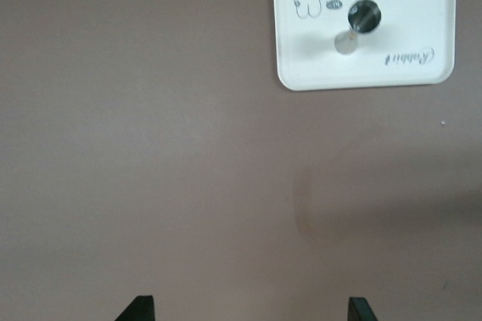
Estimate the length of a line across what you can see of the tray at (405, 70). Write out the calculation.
True size ≈ 31.3 cm
Opposite edges: (275, 38), (454, 38)
Size in pixels = 454 − 275 = 179 px
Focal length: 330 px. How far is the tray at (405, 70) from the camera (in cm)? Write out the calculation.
Depth = focal length × true size ÷ size in pixels = 330 × 31.3 ÷ 179 = 57.7 cm
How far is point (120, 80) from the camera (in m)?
0.572
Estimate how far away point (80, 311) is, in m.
0.636
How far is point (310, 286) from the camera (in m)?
0.637
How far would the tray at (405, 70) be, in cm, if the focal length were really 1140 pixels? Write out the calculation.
Depth = focal length × true size ÷ size in pixels = 1140 × 31.3 ÷ 179 = 199.3 cm
